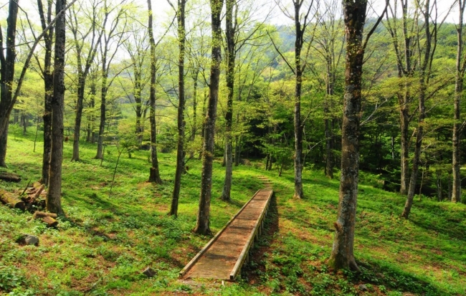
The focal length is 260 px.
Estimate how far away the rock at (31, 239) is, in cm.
584.4
